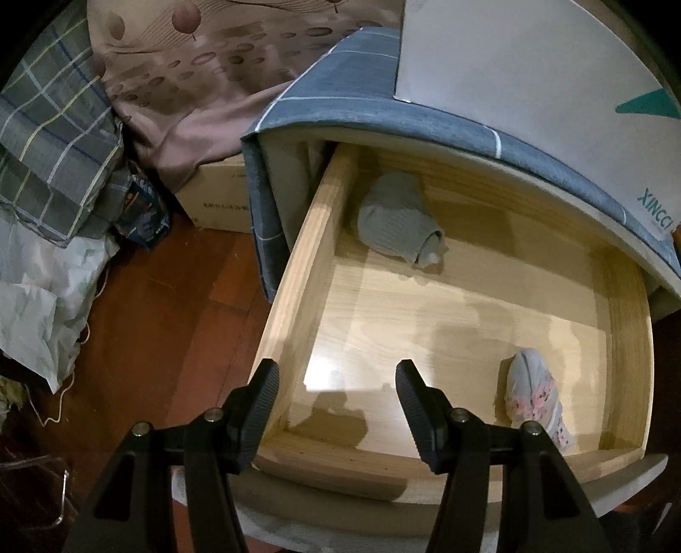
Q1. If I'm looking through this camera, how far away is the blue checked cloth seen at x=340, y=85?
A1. 13.2 centimetres.

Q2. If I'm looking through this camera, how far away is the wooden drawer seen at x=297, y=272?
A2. 16.0 centimetres.

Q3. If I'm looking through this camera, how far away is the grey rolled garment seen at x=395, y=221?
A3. 21.6 centimetres.

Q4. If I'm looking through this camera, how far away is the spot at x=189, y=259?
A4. 62.7 centimetres.

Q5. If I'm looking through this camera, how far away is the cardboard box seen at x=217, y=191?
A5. 49.8 centimetres.

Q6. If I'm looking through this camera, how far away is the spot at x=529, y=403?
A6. 14.9 centimetres.

